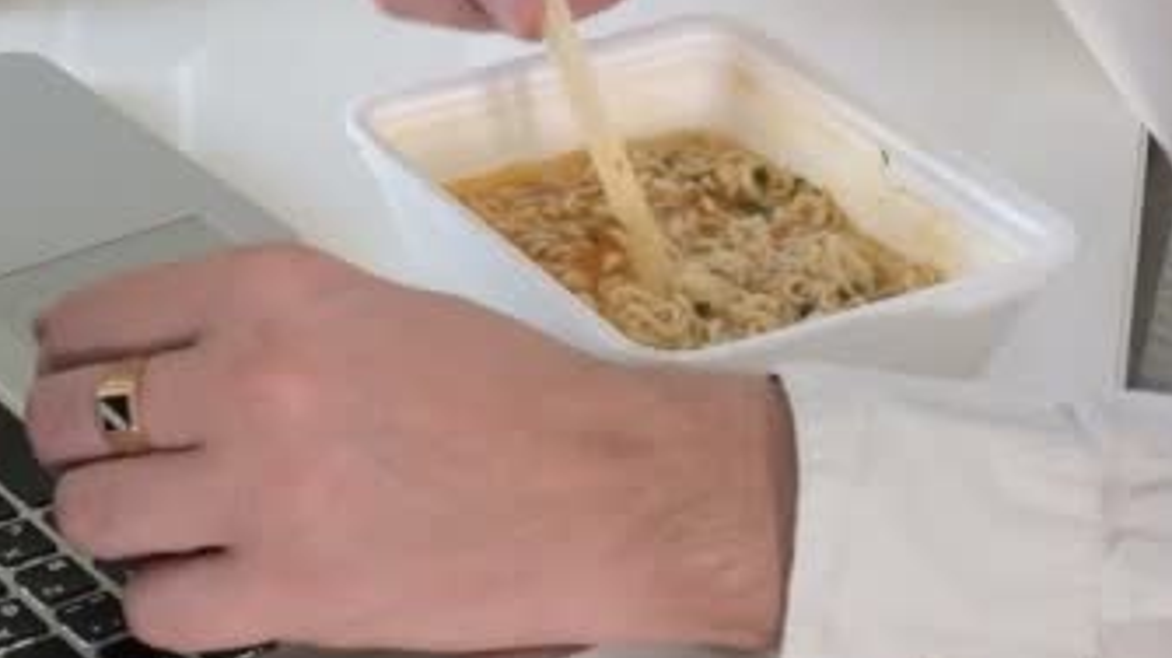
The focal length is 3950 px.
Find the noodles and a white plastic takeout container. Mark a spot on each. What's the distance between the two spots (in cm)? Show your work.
Noodles: at (711, 239), depth ≈ 111.2 cm
White plastic takeout container: at (757, 117), depth ≈ 115.5 cm
Gap across the image ≈ 4.0 cm
Depth gap = 115.5 − 111.2 = 4.3 cm
Total distance = √(gap across the image² + depth gap²) = √(4.0² + 4.3²) = 5.9 cm
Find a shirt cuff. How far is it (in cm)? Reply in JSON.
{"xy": [942, 572], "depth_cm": 97.9}
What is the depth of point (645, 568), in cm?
97.0
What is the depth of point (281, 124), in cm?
123.0
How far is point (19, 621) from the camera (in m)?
0.969
